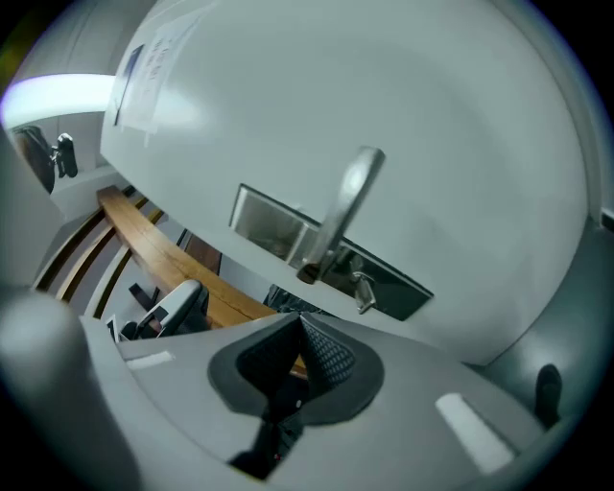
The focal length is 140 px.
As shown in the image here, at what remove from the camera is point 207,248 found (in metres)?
0.747

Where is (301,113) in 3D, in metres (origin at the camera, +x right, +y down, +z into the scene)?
(-0.006, -0.146, 0.129)

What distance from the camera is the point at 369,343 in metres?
0.061

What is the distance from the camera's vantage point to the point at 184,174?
18.3 centimetres

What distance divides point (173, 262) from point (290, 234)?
0.559 meters

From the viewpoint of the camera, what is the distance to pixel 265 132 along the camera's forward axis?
0.144 m

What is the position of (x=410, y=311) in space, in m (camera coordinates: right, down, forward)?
(0.182, 0.118, 0.211)

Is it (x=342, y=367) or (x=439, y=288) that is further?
(x=439, y=288)

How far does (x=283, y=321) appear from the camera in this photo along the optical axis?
8.9 cm

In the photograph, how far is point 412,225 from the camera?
0.157 meters

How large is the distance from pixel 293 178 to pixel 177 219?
0.246m

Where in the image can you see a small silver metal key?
(362, 290)

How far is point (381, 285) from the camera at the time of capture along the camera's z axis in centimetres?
19.9

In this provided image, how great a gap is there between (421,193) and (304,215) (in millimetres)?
145

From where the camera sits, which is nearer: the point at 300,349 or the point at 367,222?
the point at 300,349

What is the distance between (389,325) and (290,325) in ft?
0.788

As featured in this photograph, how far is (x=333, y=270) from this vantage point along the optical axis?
203 mm
